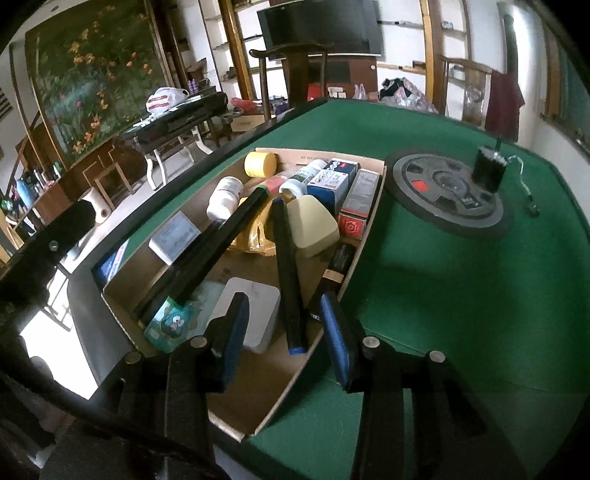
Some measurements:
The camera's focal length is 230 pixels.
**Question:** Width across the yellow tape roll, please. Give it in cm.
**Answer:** I'd estimate 4.6 cm.

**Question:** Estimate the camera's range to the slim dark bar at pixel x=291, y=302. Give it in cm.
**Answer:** 15.6 cm.

